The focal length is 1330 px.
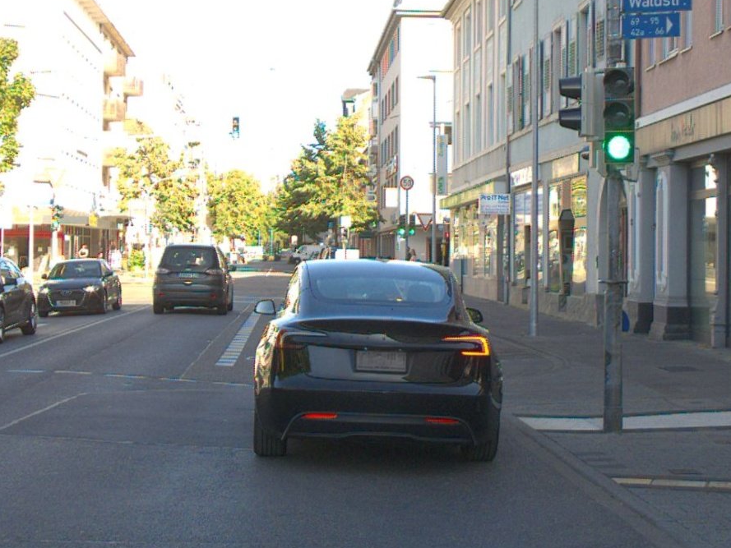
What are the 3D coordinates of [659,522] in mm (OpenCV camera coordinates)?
(1719, 1390, 7861)

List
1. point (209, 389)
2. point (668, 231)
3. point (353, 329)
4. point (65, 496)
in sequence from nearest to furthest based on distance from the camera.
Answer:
point (65, 496) → point (353, 329) → point (209, 389) → point (668, 231)

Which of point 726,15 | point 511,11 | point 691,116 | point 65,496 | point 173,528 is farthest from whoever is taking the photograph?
point 511,11

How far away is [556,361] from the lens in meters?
19.8

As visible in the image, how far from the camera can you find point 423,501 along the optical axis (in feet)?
27.3

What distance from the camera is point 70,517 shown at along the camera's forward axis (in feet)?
25.3

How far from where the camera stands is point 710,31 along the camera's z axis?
2160 cm

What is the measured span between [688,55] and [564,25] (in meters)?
10.4

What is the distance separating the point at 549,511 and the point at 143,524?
95.1 inches

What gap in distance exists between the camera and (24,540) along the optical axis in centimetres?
716

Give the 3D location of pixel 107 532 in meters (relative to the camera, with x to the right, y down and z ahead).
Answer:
(-1.42, 1.36, 7.31)

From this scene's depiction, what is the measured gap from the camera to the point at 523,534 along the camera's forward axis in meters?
7.30

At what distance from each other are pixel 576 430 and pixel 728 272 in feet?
33.7

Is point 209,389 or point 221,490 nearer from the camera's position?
point 221,490

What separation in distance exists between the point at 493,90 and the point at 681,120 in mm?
22005

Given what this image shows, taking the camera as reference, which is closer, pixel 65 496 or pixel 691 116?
pixel 65 496

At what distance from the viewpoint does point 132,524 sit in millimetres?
7551

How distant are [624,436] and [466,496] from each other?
11.2ft

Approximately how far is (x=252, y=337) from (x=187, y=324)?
3.95 metres

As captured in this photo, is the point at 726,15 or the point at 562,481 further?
the point at 726,15

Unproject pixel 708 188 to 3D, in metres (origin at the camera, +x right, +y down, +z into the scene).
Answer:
(5.83, -1.38, 22.66)

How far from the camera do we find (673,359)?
766 inches

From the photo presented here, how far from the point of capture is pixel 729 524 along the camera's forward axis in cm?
772
